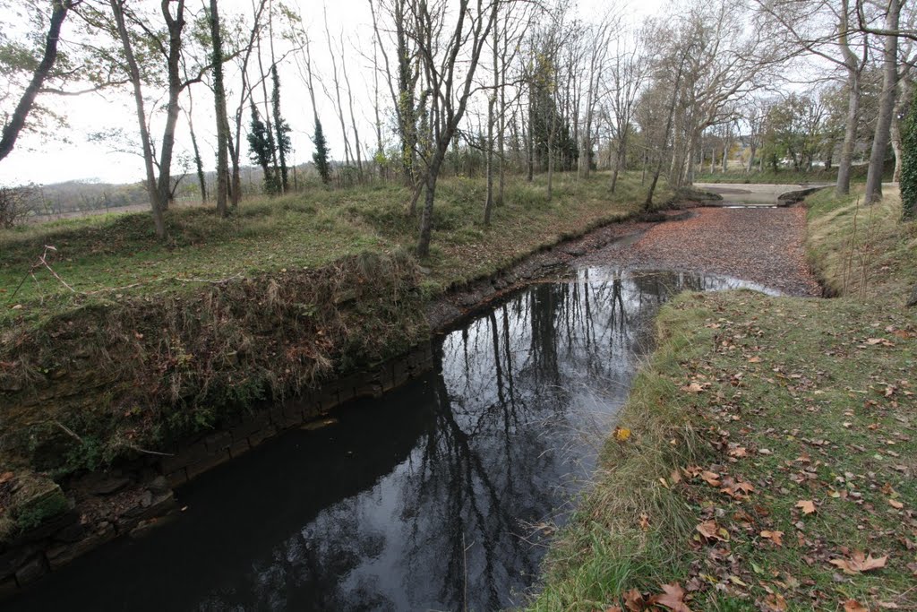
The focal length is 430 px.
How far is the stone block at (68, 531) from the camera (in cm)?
452.0
